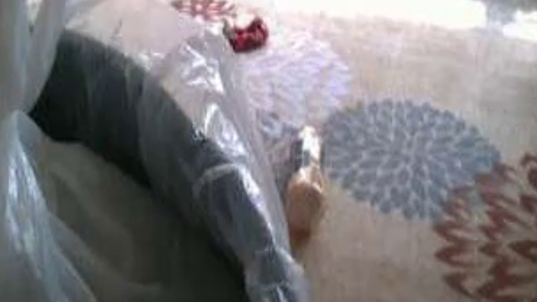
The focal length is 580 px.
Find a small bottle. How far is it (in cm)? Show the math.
Position in the image: (304, 202)
Edges: (302, 241), (309, 128)
Apparent size = √((309 - 302)² + (241 - 128)²) = 113 px
True size ≈ 18.3 cm
Depth = focal length × true size / apparent size = 580 × 18.3 / 113 = 93.9 cm
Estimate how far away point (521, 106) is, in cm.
127.4
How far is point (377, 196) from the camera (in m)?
1.008
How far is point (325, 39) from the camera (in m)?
1.510
